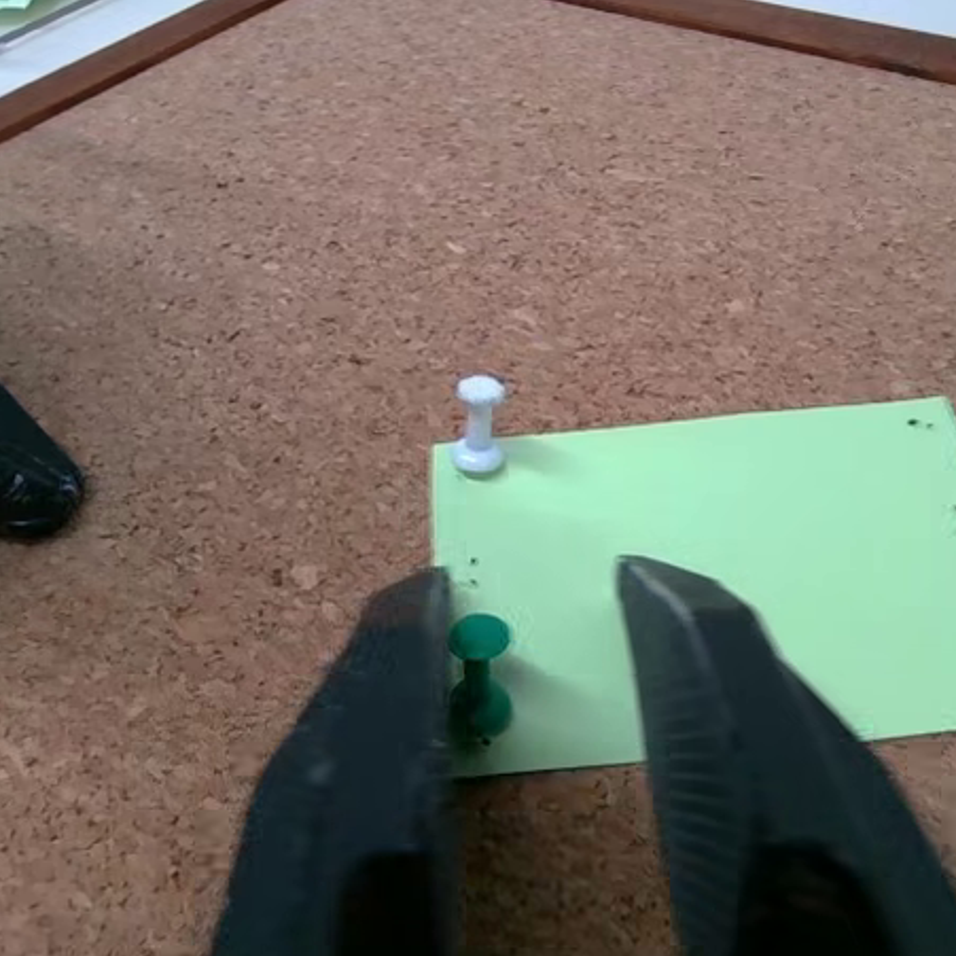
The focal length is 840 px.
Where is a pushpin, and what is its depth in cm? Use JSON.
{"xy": [478, 456], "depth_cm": 12.0}
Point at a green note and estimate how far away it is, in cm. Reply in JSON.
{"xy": [855, 520], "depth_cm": 11.2}
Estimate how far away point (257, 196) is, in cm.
17.7
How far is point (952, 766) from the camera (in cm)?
9.0
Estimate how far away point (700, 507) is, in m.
0.12
